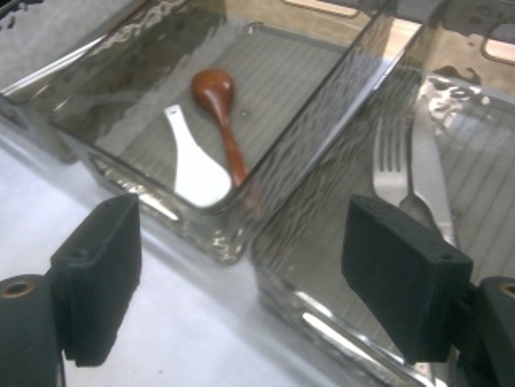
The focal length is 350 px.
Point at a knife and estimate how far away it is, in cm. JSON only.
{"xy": [425, 158], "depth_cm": 26.5}
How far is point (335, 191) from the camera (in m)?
0.254
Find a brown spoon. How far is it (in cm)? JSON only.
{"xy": [211, 81], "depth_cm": 32.7}
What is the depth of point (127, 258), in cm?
8.4
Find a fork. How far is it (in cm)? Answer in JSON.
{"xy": [390, 155], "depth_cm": 27.3}
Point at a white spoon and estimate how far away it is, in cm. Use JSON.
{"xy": [201, 178], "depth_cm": 27.4}
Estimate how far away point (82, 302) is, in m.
0.065
